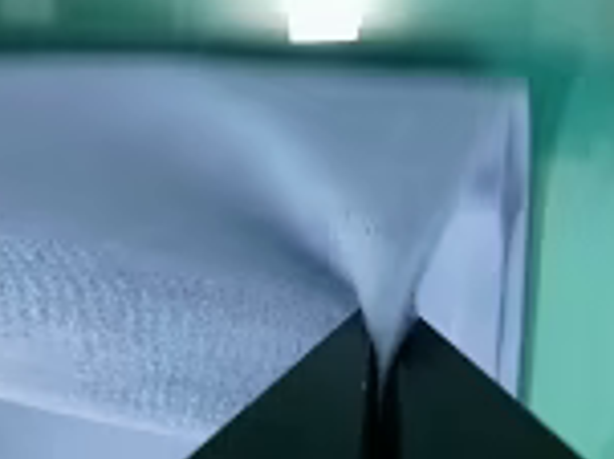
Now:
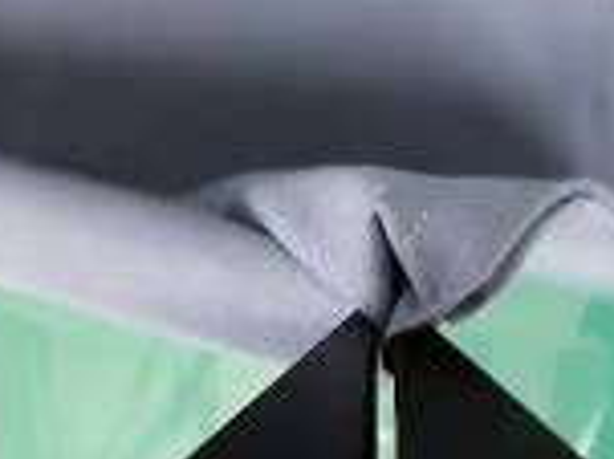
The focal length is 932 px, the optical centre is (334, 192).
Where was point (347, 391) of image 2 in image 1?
on the gripper
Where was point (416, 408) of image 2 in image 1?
on the gripper
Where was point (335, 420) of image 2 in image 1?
on the gripper
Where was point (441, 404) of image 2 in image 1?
on the gripper
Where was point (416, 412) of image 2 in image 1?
on the gripper
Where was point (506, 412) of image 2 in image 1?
on the gripper
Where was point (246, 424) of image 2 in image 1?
on the gripper
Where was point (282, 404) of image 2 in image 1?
on the gripper
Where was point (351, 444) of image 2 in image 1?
on the gripper
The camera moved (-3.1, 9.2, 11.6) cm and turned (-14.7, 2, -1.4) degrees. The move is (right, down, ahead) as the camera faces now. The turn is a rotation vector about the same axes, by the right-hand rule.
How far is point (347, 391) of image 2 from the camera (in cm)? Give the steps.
Match in image 1: it moves with the camera, so can't triangulate
Depth ~ 12.8 cm
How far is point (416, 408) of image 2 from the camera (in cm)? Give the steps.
Match in image 1: it moves with the camera, so can't triangulate
Depth ~ 12.3 cm
